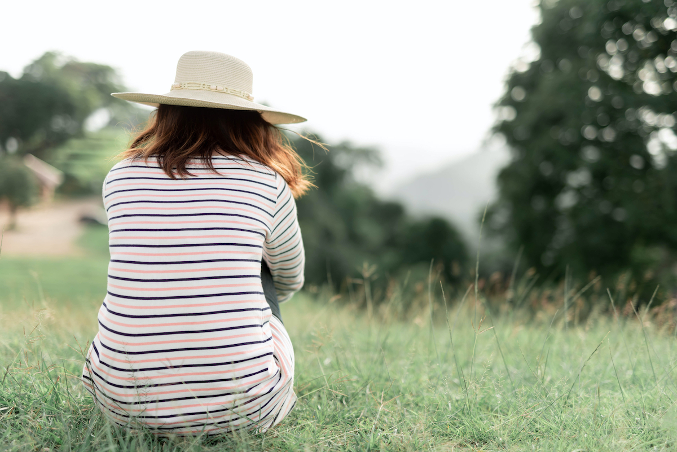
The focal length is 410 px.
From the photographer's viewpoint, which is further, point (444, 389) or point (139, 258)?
point (444, 389)

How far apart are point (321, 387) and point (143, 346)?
96 centimetres

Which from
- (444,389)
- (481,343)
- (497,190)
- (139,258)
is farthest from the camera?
(497,190)

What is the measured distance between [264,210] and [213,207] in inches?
6.4

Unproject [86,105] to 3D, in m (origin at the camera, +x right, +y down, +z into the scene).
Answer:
(-16.88, -8.07, 27.42)

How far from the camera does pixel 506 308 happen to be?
11.3 ft

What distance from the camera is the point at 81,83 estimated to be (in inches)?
1165

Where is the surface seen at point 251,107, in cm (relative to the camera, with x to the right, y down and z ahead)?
(-32, -43, 150)

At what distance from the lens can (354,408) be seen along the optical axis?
1769mm

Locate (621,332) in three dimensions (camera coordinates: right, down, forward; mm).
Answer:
(1728, 650, 2500)

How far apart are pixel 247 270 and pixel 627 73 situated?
37.9 feet

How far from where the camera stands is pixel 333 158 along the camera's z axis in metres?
26.1

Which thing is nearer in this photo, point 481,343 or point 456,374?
point 456,374

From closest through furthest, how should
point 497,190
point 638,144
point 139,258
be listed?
point 139,258 < point 638,144 < point 497,190

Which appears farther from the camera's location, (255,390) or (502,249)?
(502,249)

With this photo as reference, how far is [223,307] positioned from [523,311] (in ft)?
13.0

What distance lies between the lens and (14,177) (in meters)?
20.5

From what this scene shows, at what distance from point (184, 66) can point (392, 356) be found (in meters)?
2.04

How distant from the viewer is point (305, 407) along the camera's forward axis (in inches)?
68.0

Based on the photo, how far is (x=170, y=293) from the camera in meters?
1.17

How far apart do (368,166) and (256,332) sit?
91.1ft

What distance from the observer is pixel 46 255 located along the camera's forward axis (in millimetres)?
22109

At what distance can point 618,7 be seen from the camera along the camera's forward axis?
834 centimetres
